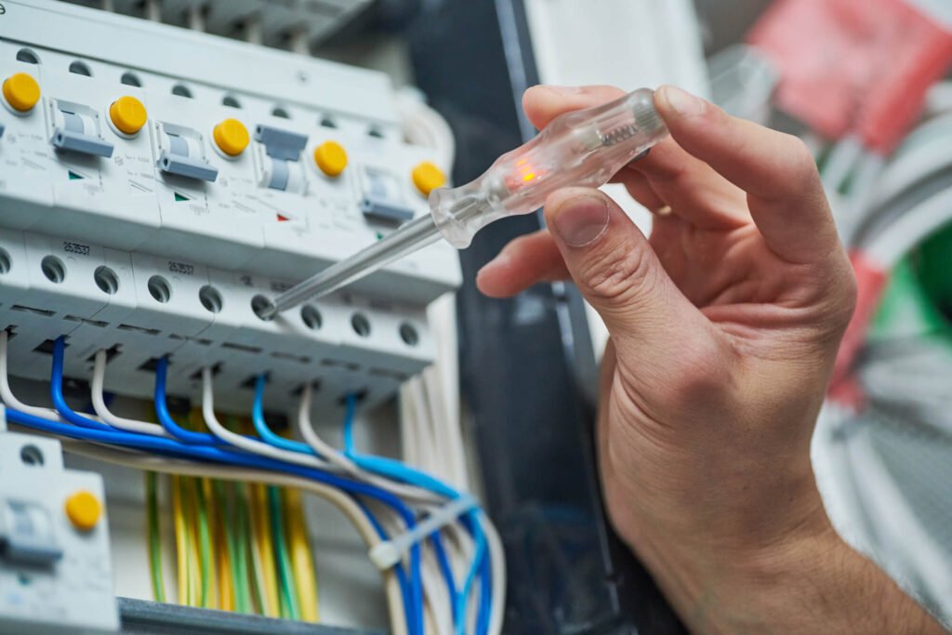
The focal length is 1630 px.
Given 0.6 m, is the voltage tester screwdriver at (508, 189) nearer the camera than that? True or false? true
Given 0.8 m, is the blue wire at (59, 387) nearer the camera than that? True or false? true
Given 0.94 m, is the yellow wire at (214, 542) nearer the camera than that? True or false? true
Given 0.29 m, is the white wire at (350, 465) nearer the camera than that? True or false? false
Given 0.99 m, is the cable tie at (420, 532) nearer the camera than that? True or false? true
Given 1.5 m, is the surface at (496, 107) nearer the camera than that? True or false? true
